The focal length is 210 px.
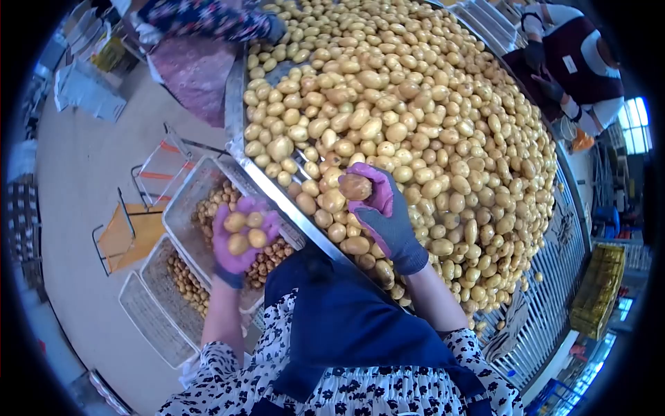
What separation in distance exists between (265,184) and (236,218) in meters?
0.13

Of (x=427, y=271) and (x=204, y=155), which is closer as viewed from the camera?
(x=427, y=271)

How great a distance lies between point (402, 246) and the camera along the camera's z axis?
0.28 m

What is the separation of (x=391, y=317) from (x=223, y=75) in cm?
66.1

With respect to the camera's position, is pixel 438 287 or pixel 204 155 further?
pixel 204 155

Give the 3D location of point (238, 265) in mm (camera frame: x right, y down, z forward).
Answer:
(-178, 121, 366)

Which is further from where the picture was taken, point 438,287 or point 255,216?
point 255,216

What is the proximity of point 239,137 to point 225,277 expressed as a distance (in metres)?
0.32

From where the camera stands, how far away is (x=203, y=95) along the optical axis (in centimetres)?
46.2

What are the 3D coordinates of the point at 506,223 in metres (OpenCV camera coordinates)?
(0.396, 0.047, 0.363)

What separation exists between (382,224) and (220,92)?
556mm

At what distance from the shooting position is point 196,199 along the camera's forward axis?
0.82 meters

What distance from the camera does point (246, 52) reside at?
494 mm

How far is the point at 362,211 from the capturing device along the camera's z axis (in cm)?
27.2

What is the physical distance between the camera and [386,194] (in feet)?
0.90

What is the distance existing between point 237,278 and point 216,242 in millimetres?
85

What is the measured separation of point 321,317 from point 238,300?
0.23 metres

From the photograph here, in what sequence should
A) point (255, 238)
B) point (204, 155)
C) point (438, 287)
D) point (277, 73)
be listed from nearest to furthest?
point (438, 287)
point (255, 238)
point (277, 73)
point (204, 155)

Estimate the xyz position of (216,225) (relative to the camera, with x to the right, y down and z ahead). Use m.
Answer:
(-0.210, 0.041, 0.343)

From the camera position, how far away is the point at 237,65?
0.47 metres

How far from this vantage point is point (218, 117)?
620mm

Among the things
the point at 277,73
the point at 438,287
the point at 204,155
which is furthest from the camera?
the point at 204,155

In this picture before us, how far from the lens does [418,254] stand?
28.4 centimetres
